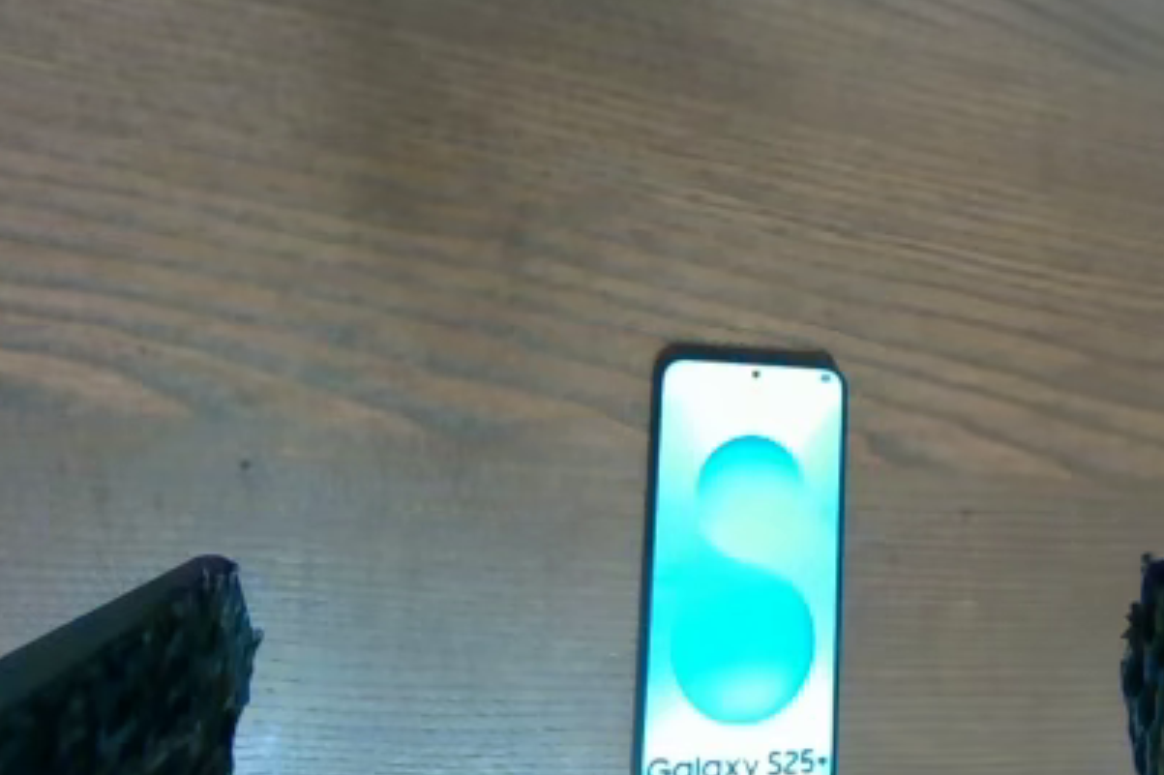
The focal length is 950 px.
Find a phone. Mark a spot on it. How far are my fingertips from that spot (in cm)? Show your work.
Where the fingertips would meet: at (698, 624), depth ~ 9.5 cm
Phone: at (747, 433), depth ~ 34.9 cm
Forward = object depth - fingertip depth = 34.9 - 9.5 = 25.4 cm
Right of the fingertips ~ 1.5 cm
Down from the fingertips ~ 1.9 cm
Distance = sqrt(forward**2 + right**2 + down**2) = sqrt(25.4**2 + 1.5**2 + 1.9**2) = 25.5 cm
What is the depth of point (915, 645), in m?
0.368
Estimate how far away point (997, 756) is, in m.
0.374
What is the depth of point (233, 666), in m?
0.094
